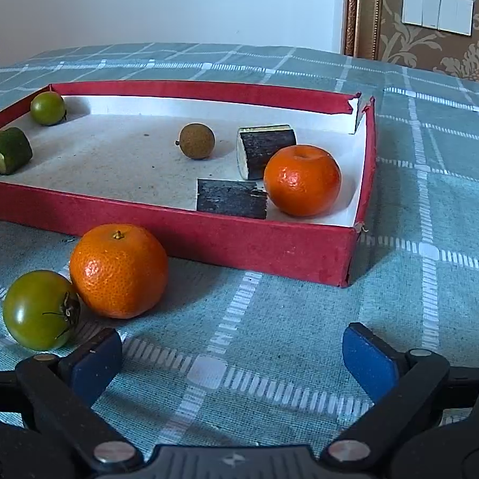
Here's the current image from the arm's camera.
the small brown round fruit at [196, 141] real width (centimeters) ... 2.7
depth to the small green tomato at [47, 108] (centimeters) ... 33.8
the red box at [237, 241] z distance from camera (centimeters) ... 17.9
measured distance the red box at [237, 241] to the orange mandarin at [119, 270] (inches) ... 2.1
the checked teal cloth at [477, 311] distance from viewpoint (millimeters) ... 168
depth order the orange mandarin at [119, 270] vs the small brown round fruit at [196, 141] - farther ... small brown round fruit
